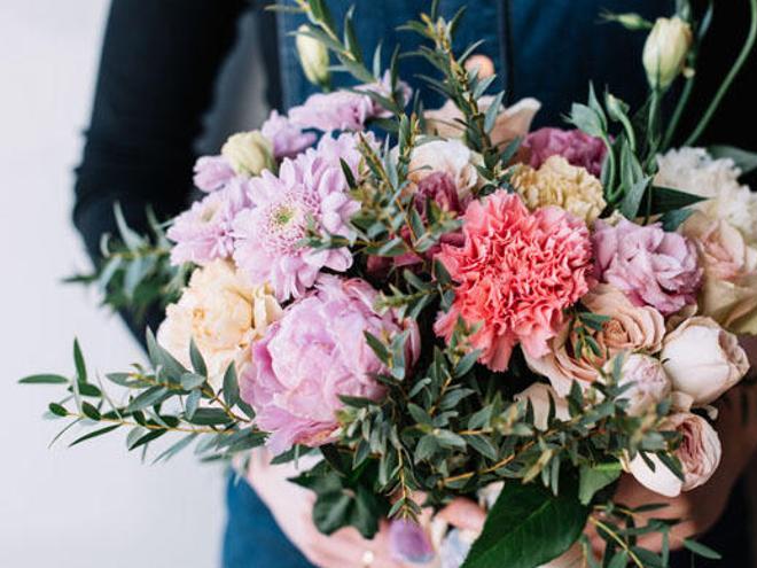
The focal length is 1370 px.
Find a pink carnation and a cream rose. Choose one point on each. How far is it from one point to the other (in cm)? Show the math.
Pink carnation: pixel (515, 274), depth ≈ 58.7 cm
Cream rose: pixel (609, 339), depth ≈ 60.4 cm
Gap in the image plane ≈ 5.0 cm
Depth gap = 60.4 - 58.7 = 1.7 cm
Distance = sqrt(gap in the image plane^2 + depth gap^2) = sqrt(5.0^2 + 1.7^2) = 5.3 cm
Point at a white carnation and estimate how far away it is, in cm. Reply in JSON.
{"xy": [720, 193], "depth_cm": 67.0}
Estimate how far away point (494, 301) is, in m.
0.583
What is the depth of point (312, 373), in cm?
57.5
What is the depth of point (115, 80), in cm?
94.2
